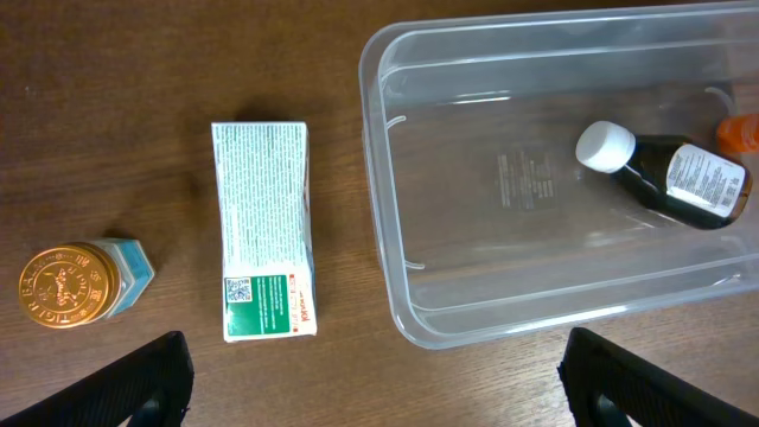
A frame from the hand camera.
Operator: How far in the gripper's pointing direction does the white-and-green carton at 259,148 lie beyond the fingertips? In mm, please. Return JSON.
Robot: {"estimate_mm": 132}
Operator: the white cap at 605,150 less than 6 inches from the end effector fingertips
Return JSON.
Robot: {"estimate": false}
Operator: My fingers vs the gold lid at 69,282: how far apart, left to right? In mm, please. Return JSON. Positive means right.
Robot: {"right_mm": -143}
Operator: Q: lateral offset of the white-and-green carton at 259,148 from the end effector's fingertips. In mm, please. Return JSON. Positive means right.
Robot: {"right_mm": -66}
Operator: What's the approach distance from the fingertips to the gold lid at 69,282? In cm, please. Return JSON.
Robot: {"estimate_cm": 7.3}
